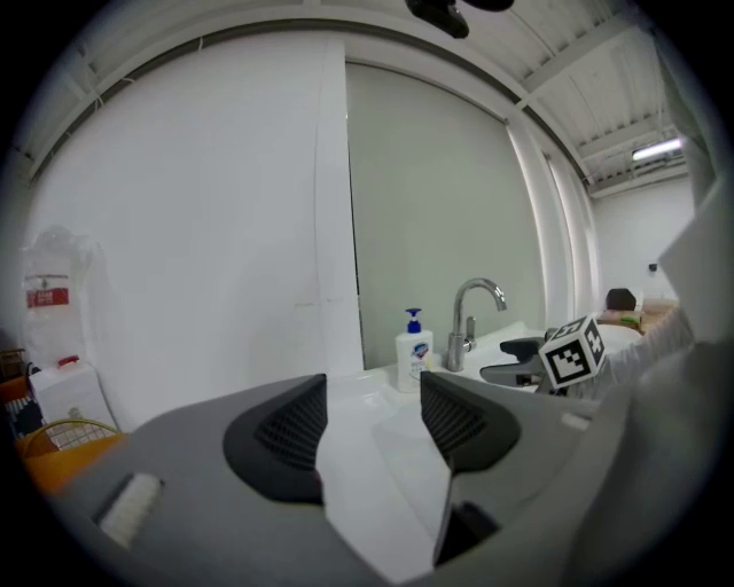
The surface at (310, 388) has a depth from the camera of 2.9 inches.
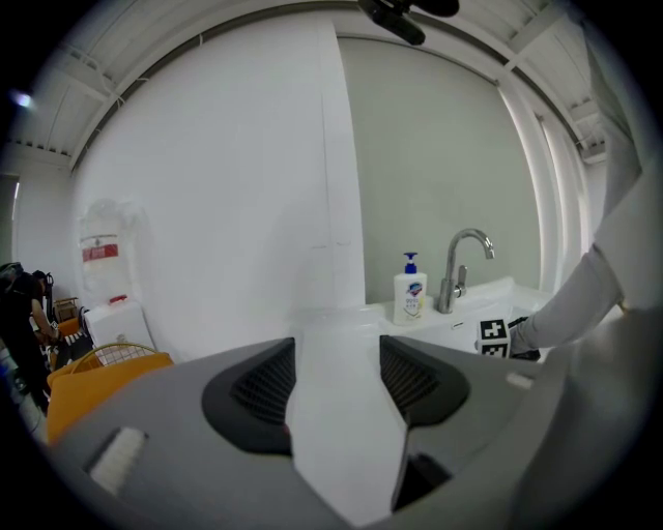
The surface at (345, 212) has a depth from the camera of 17.3 inches.
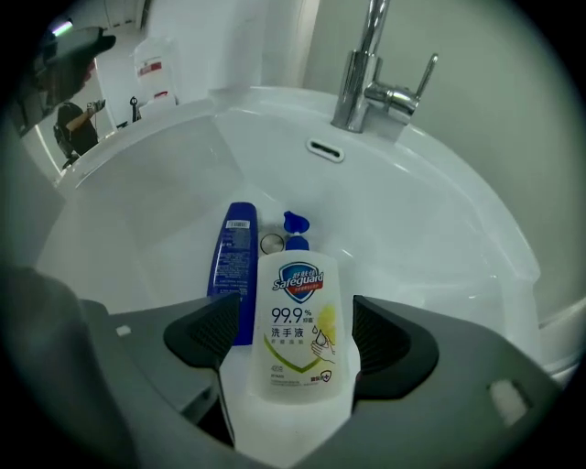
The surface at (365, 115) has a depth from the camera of 5.4 inches.
